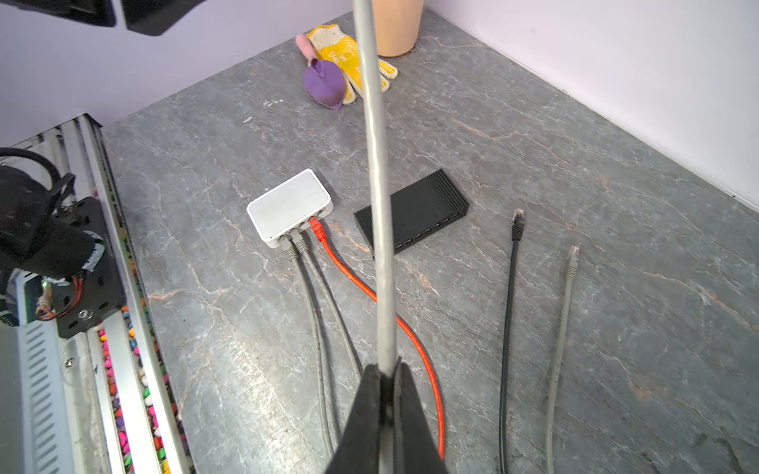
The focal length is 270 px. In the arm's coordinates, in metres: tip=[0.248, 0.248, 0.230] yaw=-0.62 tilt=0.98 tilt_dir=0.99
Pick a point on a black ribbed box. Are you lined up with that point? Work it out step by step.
Black ribbed box: pixel (428, 204)
Spot straight below the gripper: (390, 383)
Offset right in the picture ~ 0.053 m
Offset up in the picture ~ 0.194 m
Picture right, in the arm's axes = (cos(yaw), sin(yaw)) = (cos(-0.62), sin(-0.62)) = (0.814, -0.581)
Picture up, in the arm's axes = (-sin(yaw), cos(yaw)) = (0.581, 0.814)
Move = offset right * picture right + offset up * picture up = 0.053 * (0.814, -0.581) + 0.194 * (0.581, 0.814) = (0.156, 0.127) m
Target = tip + move = (0.248, 0.248) + (0.156, 0.127) = (0.404, 0.375) m
Distance to move = sqrt(0.156**2 + 0.127**2) = 0.201 m
Lined up (within 0.02 m)? 0.201 >= 0.02, so no
